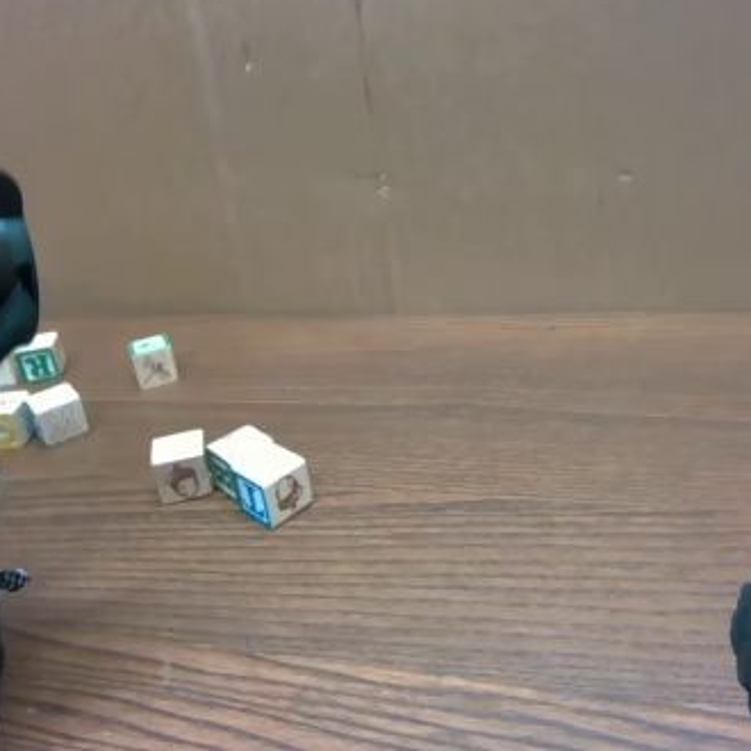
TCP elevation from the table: 19 cm
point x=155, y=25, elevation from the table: 26 cm
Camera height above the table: 26 cm
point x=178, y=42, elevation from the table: 24 cm
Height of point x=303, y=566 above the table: 0 cm
